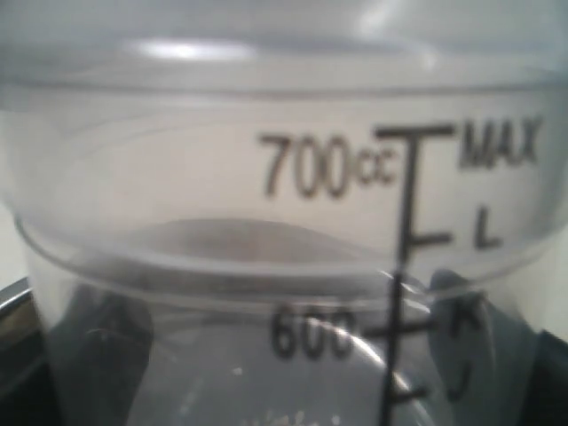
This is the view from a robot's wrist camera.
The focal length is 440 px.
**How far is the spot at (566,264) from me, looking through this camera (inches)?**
Approx. 11.2 inches

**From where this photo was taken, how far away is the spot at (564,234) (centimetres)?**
Approx. 30.7 centimetres

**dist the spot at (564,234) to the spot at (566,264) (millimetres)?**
Approx. 32 millimetres

